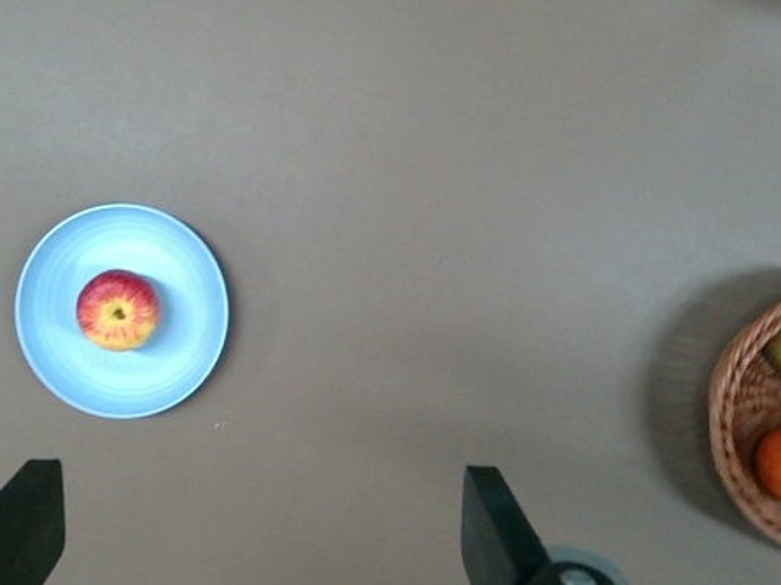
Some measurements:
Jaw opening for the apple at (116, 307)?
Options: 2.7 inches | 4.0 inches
2.7 inches
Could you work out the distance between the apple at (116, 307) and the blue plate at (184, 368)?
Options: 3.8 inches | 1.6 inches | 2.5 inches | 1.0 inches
3.8 inches
